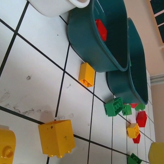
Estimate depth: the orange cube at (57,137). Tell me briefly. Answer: 18.5cm or so.
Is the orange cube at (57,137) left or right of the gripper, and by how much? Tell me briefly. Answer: Estimate: 1.9cm to the left.
